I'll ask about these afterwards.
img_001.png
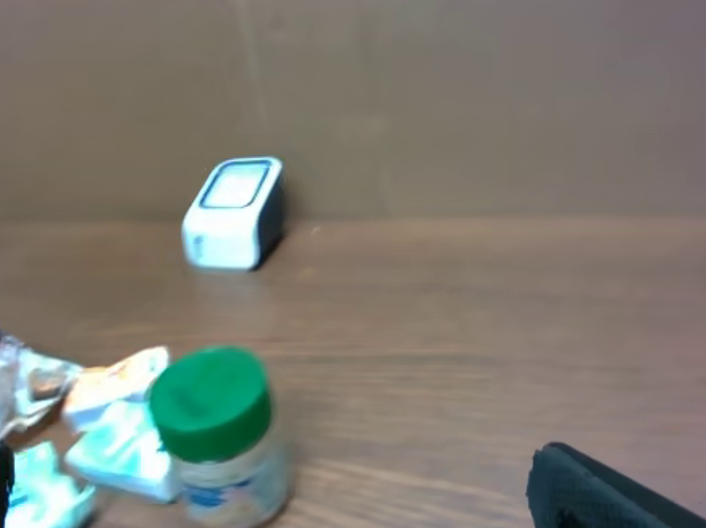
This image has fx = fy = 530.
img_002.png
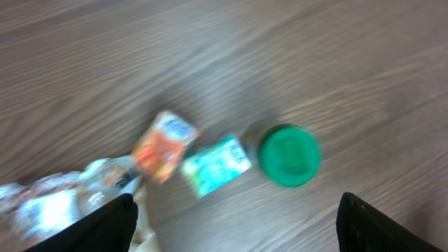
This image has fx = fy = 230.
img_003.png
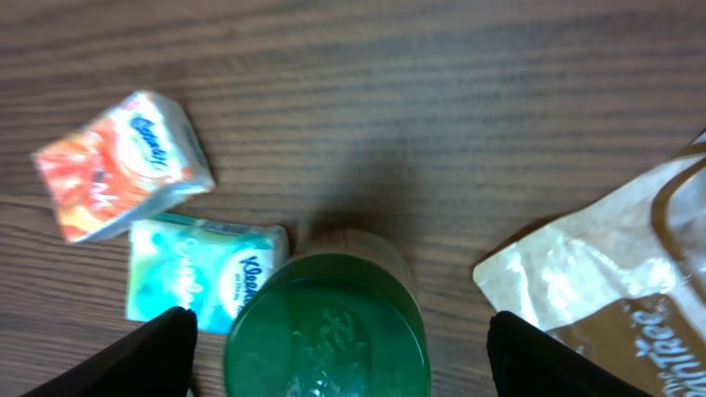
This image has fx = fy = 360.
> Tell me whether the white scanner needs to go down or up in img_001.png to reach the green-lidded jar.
Down.
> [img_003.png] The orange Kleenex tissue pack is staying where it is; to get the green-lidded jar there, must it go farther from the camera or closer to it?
Farther.
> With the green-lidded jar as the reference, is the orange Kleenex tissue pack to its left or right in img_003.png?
Left.
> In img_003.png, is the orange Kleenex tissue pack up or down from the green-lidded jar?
Up.
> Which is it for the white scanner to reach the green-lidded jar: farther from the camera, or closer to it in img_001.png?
Closer.
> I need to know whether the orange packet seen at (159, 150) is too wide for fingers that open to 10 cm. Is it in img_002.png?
No.
